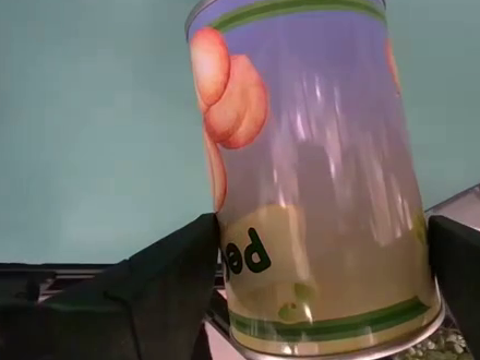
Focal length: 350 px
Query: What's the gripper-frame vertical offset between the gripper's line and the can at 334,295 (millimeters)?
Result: down 1 mm
